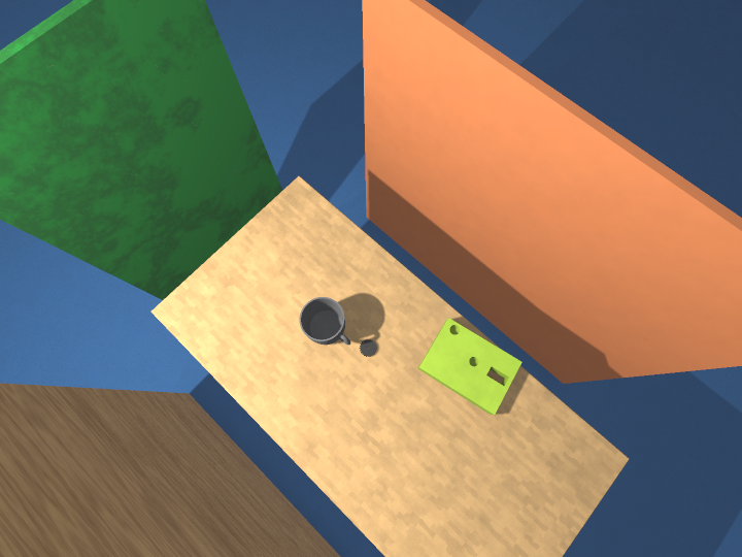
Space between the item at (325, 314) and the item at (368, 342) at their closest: 33 mm
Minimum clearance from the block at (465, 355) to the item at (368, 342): 103 mm
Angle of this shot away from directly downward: 17°
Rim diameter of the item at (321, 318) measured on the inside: 90 mm
